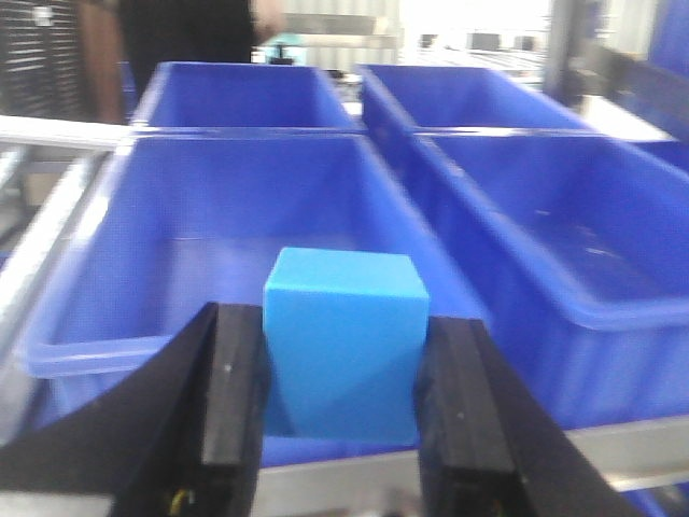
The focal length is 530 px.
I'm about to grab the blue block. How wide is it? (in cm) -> 3.3 cm
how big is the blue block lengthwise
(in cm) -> 5.2 cm
